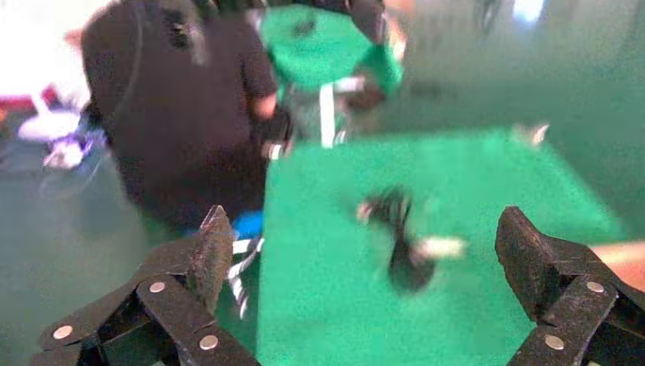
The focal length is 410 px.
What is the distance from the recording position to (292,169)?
0.786 meters

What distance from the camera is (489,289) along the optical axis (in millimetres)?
543

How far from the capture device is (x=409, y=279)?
566mm

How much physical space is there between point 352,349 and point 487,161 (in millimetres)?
463

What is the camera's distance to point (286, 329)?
0.515 meters

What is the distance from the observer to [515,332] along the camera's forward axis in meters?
0.491

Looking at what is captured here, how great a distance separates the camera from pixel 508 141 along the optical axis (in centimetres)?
81.3

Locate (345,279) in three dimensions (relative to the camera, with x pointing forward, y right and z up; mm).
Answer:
(573, 32, -136)

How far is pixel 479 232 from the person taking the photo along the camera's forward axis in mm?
626

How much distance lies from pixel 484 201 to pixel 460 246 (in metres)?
0.120

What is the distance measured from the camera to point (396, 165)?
776 millimetres

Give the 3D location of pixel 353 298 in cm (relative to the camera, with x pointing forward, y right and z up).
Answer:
(54.7, 4.1, -15.6)

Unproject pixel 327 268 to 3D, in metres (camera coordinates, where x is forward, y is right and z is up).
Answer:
(0.590, 0.008, -0.124)

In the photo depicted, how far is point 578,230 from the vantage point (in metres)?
0.615
